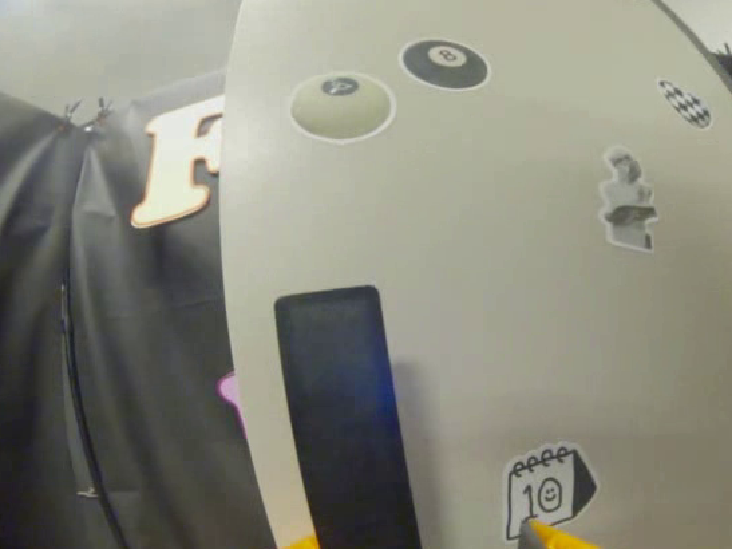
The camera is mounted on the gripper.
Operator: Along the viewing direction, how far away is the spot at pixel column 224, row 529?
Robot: About 25.3 inches
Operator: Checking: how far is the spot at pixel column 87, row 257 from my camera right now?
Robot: About 32.0 inches
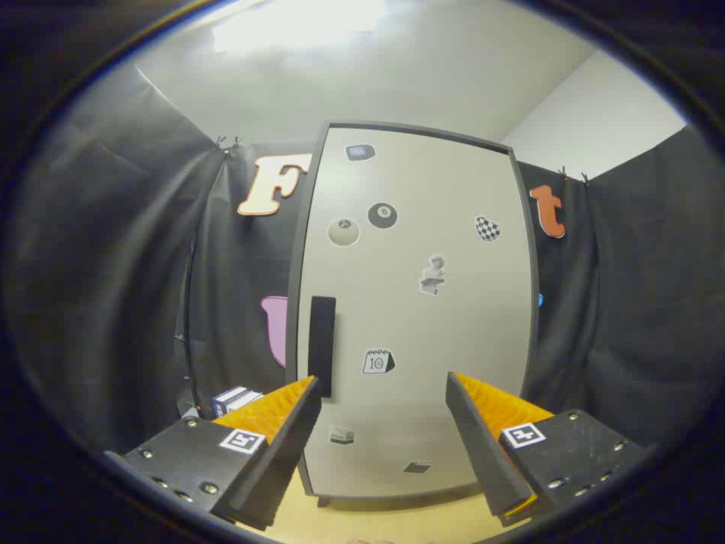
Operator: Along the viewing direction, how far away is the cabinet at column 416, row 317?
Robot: About 12.8 inches
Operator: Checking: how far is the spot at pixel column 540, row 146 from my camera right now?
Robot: About 54.2 inches
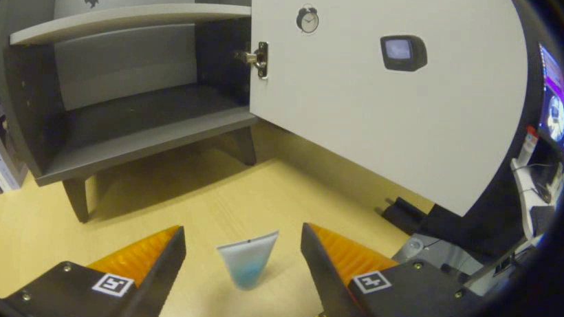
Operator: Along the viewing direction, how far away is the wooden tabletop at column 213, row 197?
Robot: About 12.8 inches
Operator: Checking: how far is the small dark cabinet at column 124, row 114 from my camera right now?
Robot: About 12.7 inches
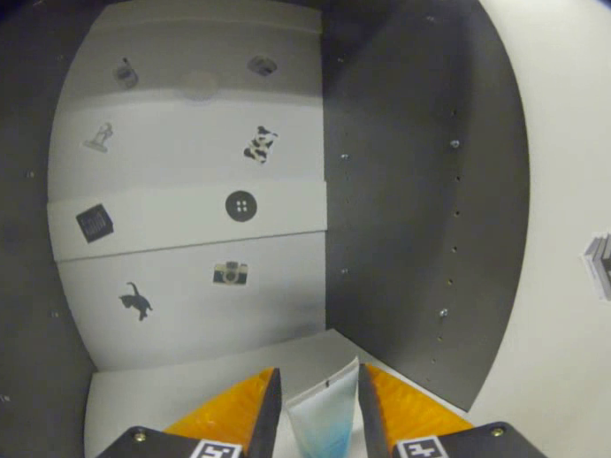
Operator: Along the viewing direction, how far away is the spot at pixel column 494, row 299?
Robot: About 6.9 inches
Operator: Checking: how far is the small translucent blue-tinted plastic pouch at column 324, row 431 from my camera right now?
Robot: About 4.7 inches
